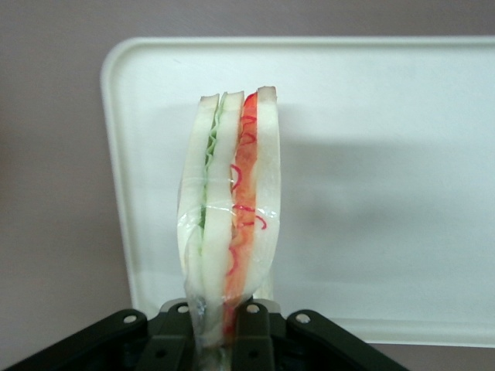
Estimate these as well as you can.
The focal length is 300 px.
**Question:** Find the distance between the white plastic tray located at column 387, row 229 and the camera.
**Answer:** approx. 26.1 cm

